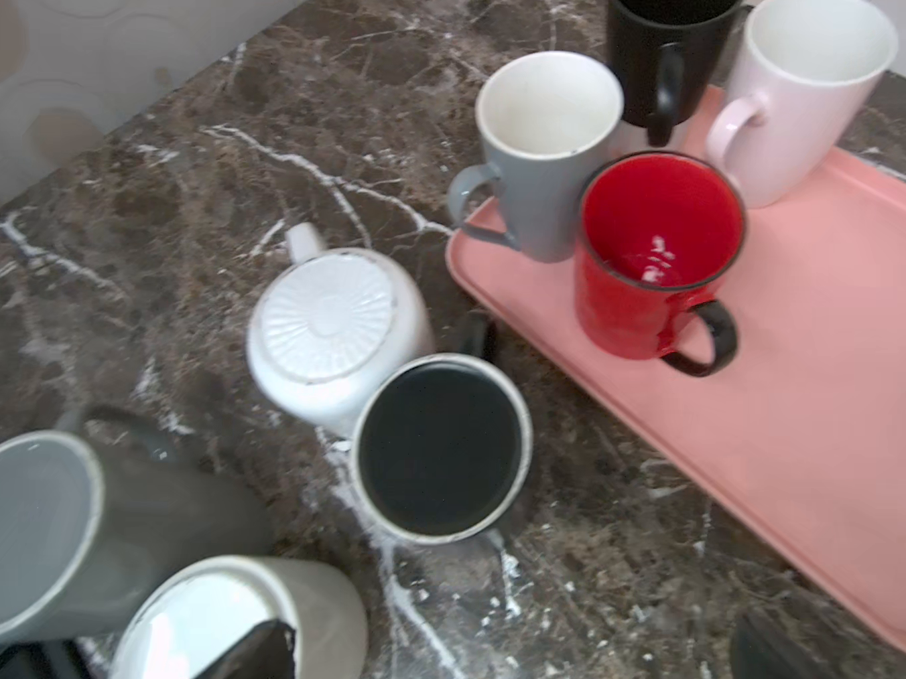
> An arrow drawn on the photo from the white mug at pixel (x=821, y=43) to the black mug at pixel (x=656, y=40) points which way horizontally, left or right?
Left.
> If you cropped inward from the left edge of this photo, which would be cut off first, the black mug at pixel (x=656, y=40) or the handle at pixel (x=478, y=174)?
The handle.
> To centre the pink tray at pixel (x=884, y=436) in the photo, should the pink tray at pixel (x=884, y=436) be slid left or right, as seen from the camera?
Left.
